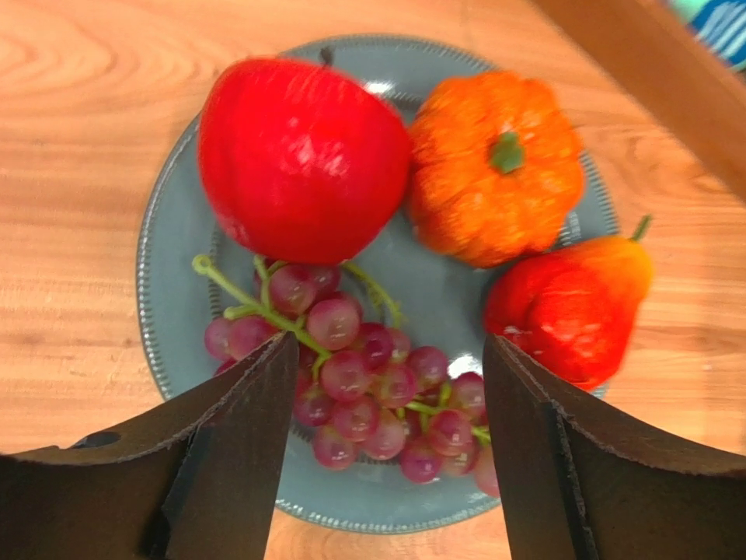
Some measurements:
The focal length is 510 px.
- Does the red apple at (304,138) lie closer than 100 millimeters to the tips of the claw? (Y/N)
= Y.
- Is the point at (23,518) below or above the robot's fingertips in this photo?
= Below.
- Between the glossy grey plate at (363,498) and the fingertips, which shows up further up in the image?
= The fingertips.
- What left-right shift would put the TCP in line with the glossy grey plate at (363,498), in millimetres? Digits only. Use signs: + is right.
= -11
